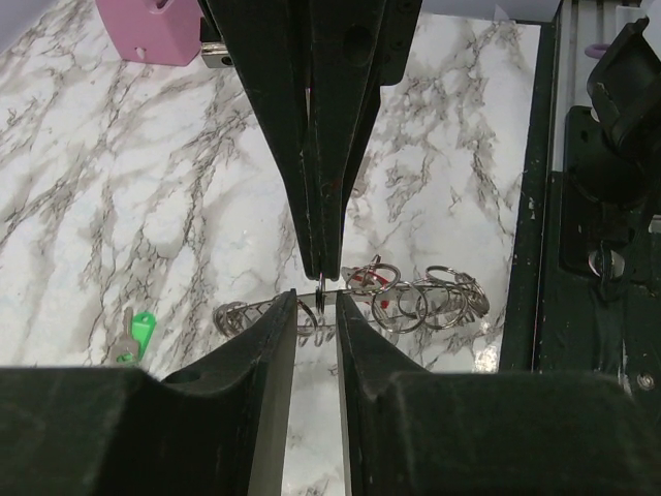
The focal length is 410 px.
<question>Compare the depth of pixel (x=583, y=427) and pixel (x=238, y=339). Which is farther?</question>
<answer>pixel (x=238, y=339)</answer>
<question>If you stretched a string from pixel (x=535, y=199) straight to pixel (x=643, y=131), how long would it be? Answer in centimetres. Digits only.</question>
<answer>12.3</answer>
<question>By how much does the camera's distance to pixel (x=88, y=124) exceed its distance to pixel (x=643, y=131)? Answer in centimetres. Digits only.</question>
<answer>21.1</answer>
